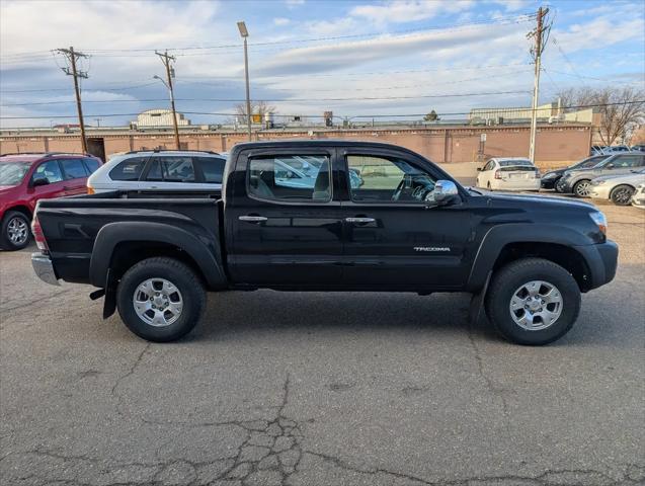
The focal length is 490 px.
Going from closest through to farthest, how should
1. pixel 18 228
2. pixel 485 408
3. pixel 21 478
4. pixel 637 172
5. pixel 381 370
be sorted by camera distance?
pixel 21 478
pixel 485 408
pixel 381 370
pixel 18 228
pixel 637 172

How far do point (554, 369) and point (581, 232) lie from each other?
1.26 meters

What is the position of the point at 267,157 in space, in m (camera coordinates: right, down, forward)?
(-0.51, -0.80, 4.57)

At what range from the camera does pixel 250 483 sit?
267cm

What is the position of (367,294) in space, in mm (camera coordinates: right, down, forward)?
(561, 643, 6133)

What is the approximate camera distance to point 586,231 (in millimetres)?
4383

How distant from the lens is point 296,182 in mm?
4586

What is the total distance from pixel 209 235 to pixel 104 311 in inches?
53.9

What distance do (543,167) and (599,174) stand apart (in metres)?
32.9

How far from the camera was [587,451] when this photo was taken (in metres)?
2.93

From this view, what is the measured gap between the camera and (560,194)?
19125mm

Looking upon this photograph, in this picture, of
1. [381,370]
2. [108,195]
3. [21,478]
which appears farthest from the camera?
[108,195]

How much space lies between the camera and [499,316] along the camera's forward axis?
443 centimetres

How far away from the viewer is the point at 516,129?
185 ft

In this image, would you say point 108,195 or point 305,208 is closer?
point 305,208

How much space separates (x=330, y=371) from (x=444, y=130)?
184 ft

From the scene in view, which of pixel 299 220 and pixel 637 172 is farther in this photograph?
pixel 637 172

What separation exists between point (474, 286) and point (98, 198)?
3880 millimetres

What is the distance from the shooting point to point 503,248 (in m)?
4.48

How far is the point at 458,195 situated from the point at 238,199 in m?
1.98

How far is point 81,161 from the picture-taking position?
1159 cm

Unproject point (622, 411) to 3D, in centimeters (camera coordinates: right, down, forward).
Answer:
(207, 116, 337)
